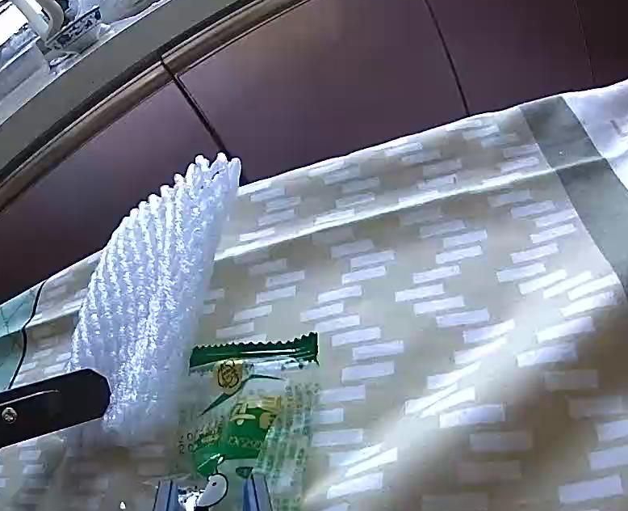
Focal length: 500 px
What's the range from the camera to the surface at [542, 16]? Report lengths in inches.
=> About 26.9 inches.
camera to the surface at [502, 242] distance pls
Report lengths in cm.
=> Roughly 16.1 centimeters from the viewpoint.
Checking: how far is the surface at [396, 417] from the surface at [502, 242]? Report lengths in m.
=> Just about 0.072 meters.
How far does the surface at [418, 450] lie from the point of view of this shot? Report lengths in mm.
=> Its depth is about 113 millimeters.
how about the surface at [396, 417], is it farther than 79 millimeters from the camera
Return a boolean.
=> true
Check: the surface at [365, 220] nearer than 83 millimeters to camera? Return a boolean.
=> false
